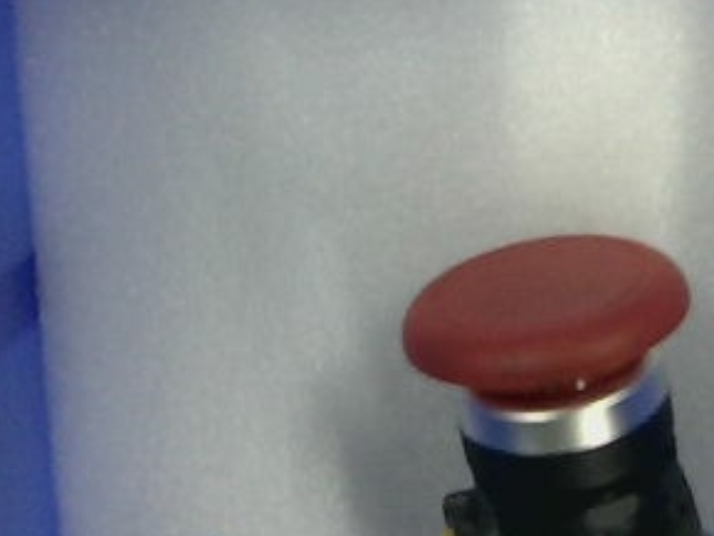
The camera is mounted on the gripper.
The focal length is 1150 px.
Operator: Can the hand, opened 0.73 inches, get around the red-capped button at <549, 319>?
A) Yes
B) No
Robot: B
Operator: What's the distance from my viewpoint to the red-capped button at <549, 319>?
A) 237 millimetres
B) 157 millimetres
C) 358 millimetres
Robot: B
